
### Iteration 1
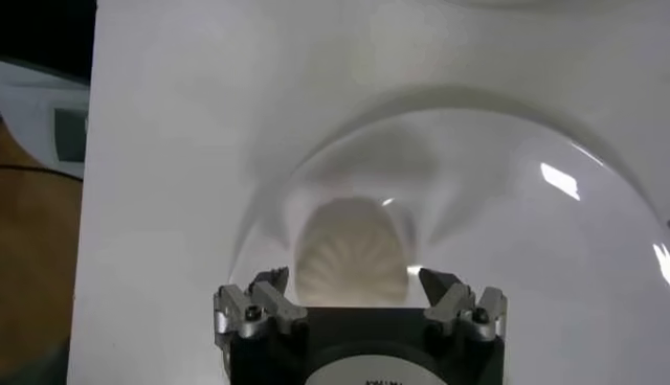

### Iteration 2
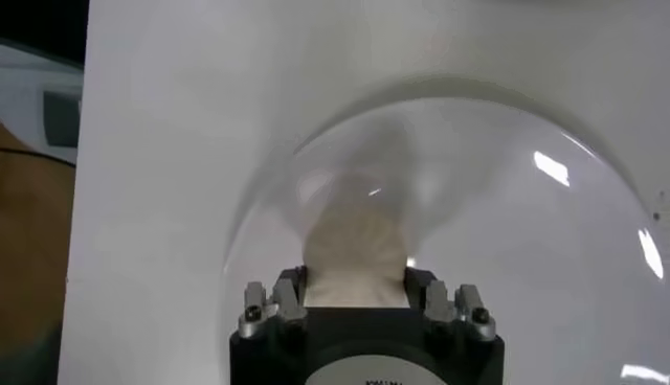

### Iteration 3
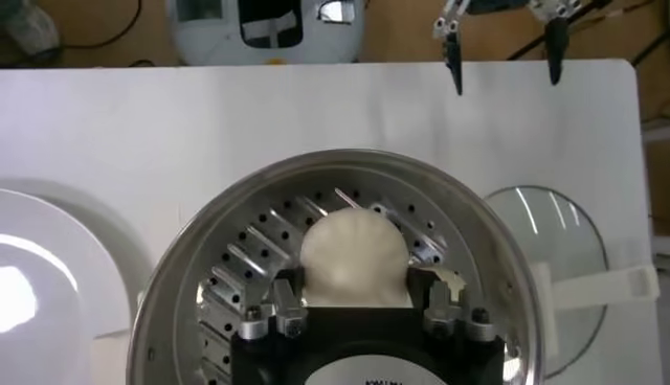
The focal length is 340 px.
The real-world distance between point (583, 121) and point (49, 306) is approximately 776 mm.
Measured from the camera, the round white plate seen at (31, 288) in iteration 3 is 390 mm away.
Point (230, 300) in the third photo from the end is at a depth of 158 mm.
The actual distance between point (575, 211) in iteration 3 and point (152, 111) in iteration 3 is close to 624 mm.
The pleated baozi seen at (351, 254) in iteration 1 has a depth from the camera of 213 mm.
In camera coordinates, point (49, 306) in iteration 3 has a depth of 392 mm.
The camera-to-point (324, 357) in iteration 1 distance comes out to 131 mm.
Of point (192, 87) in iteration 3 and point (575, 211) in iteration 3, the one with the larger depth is point (575, 211) in iteration 3.
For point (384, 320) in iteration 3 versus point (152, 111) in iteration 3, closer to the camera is point (384, 320) in iteration 3.
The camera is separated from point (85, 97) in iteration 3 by 409 mm.
